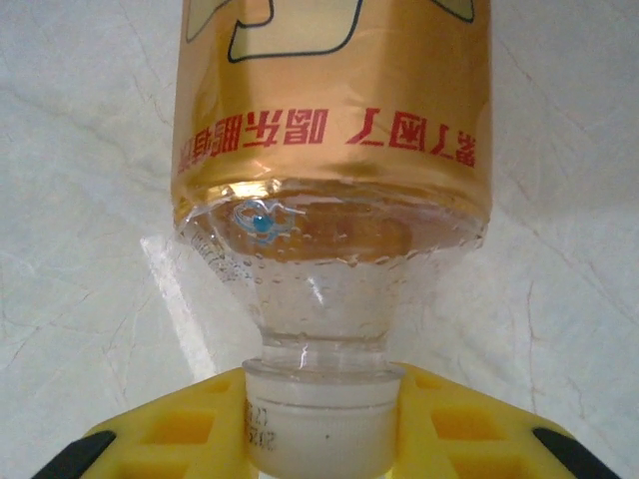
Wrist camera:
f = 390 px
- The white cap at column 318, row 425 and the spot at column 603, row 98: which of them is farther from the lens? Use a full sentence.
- Of the white cap at column 318, row 425 and the spot at column 603, row 98, the one with the larger depth is the spot at column 603, row 98.
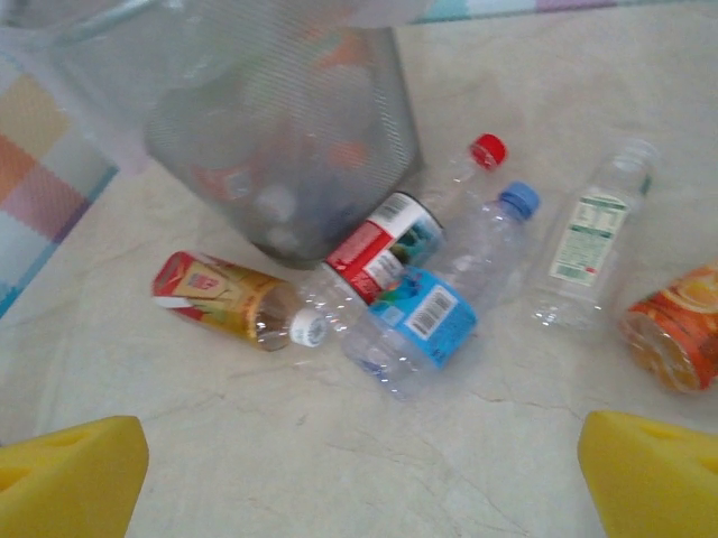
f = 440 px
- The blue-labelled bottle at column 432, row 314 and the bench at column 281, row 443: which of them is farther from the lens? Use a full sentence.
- Of the blue-labelled bottle at column 432, row 314 and the bench at column 281, row 443, the one with the larger depth is the bench.
